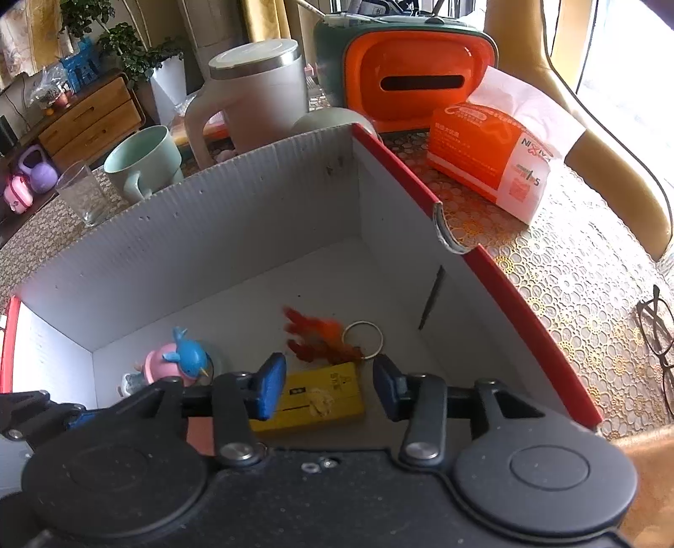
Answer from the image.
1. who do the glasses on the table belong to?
i can't tell who owns them from a photo.
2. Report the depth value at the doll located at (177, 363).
164mm
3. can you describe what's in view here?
a black gripper is reaching into an open cardboard box with red edges, which holds a few small items like a yellow box and something red on a metal ring. around it on a patterned tablecloth are mugs, a glass, an orange tissue pack and a pair of glasses. there's a wooden cabinet and a plant in the background.
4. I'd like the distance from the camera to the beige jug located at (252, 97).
227mm
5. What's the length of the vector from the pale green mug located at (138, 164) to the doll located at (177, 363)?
205mm
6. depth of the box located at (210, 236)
194mm
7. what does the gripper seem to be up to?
it looks like it's picking up or placing small items in the open cardboard box.
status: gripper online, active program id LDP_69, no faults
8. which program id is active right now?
it's LDP_69
